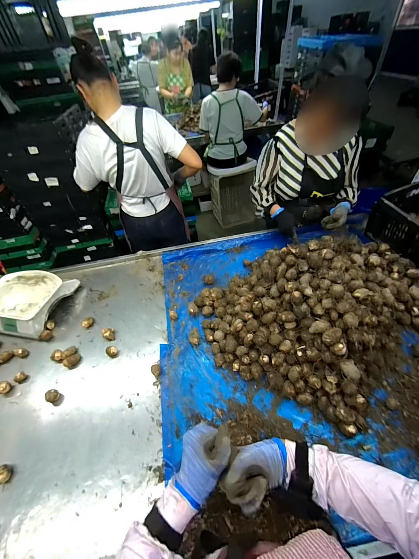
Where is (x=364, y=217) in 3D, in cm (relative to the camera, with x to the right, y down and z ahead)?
(75.2, -30.1, 114.2)

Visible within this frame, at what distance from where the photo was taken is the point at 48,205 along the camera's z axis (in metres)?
1.350

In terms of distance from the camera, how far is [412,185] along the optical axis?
963mm

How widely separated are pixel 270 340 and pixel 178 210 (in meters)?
0.972

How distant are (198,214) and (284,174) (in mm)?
1758

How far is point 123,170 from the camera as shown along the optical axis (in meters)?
1.101

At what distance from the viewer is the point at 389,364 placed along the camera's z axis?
72.2 cm

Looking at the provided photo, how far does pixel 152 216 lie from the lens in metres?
1.328

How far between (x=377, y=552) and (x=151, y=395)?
1.988 feet

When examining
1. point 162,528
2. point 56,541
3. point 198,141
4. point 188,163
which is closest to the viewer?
point 162,528

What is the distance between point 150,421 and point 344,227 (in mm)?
1157

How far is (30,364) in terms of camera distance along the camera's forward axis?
83.6 centimetres

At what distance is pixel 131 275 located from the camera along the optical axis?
1.102 meters

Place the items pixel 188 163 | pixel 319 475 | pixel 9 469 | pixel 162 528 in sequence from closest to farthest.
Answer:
pixel 162 528
pixel 319 475
pixel 9 469
pixel 188 163

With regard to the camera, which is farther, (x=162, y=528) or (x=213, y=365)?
(x=213, y=365)

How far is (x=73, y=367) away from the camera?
818 mm

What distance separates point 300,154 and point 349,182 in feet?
0.912

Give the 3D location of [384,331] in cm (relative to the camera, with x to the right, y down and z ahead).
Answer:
(54.3, 16.1, 72.8)

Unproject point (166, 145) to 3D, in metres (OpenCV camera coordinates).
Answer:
(-0.194, -0.604, 1.061)

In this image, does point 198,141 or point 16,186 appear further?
point 198,141

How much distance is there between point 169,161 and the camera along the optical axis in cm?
128.2

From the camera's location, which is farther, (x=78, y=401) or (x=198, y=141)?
(x=198, y=141)

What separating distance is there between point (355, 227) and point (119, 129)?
1.165 m
